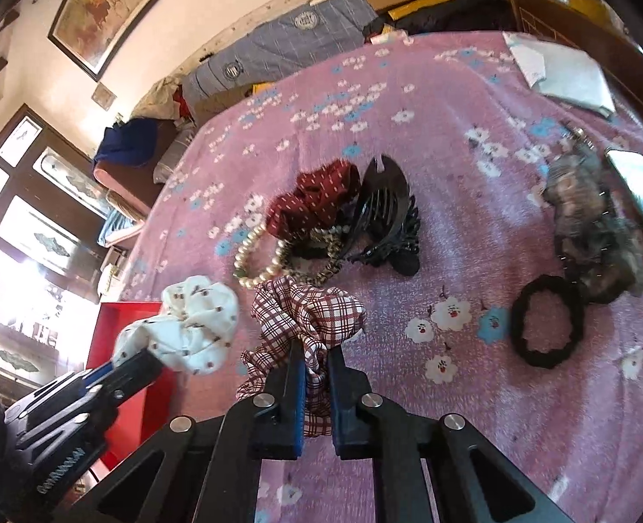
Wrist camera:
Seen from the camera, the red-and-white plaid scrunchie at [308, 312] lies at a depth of 11.7 cm.
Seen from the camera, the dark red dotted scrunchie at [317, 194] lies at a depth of 20.2 cm.
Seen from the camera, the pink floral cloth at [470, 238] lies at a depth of 17.1 cm.
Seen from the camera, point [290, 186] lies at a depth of 29.2 cm.
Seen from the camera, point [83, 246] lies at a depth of 242.2 cm.
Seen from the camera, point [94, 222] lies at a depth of 254.8 cm.
